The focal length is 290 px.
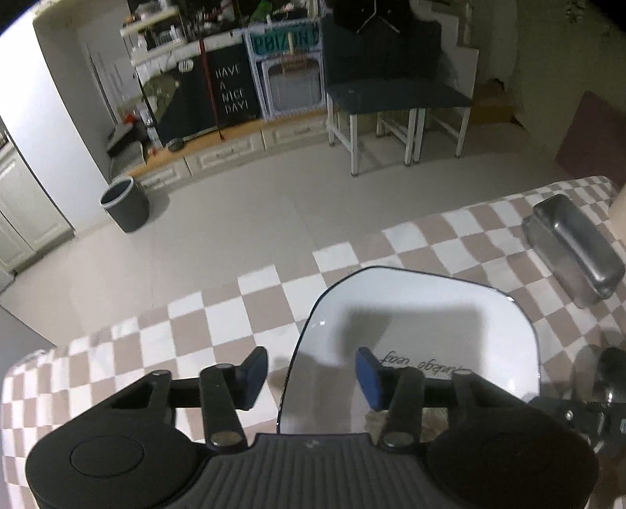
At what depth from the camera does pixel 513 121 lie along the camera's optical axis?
6.430 feet

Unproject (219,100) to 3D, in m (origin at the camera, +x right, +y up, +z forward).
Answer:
(-0.527, 1.052, 1.354)

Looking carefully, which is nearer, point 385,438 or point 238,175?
point 385,438

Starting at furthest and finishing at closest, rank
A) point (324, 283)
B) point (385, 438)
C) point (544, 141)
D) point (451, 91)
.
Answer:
point (544, 141)
point (451, 91)
point (324, 283)
point (385, 438)

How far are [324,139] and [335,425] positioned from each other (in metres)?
1.86

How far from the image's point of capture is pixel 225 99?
1366 mm

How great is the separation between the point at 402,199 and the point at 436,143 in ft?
2.29

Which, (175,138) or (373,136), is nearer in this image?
(175,138)

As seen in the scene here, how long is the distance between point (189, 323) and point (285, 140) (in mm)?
1680

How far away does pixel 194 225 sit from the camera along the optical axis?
1461mm

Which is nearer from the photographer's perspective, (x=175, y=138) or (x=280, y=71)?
(x=280, y=71)

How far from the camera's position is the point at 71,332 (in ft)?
3.83

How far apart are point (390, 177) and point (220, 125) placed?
103.8 centimetres

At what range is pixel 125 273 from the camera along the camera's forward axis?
1335 mm

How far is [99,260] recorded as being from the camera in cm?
141.3

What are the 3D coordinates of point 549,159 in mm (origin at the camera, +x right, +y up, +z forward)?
(1950, 1037, 1638)

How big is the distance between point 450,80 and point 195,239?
1.96 metres

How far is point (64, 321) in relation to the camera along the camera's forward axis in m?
1.21

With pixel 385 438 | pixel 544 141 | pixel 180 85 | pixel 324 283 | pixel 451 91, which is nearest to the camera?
pixel 385 438

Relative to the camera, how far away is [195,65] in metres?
1.14

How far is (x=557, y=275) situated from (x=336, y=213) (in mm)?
1215

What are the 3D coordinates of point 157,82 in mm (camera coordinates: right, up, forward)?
(-846, 1107, 1139)

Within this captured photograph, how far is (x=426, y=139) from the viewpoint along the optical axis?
172.4cm
